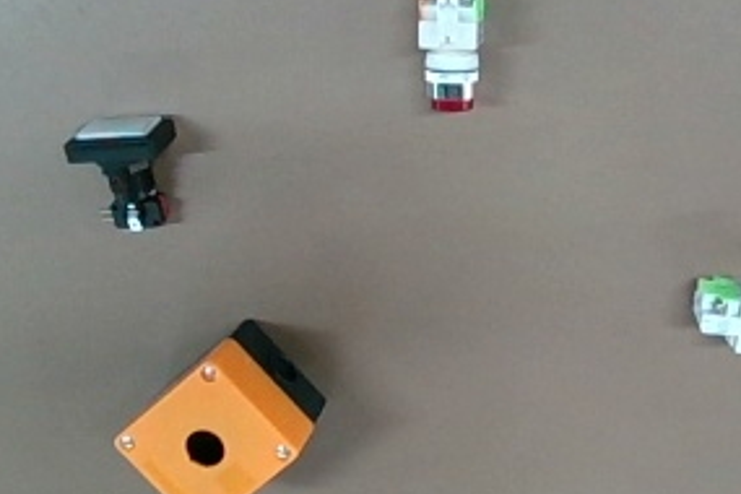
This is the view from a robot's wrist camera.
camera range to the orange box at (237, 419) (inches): 21.2
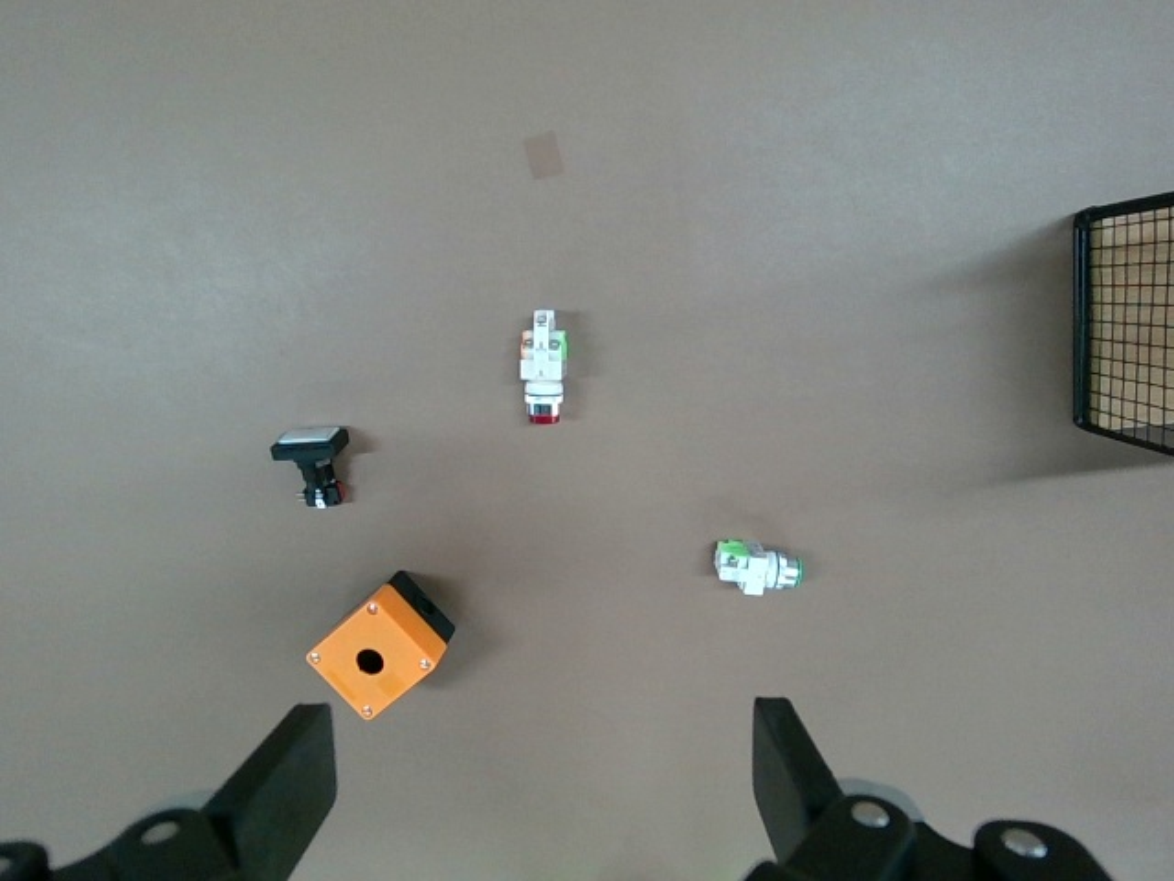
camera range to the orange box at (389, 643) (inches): 21.2
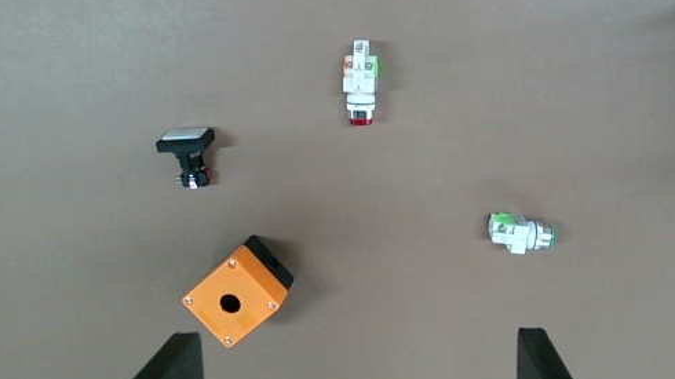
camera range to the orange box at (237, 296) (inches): 21.3
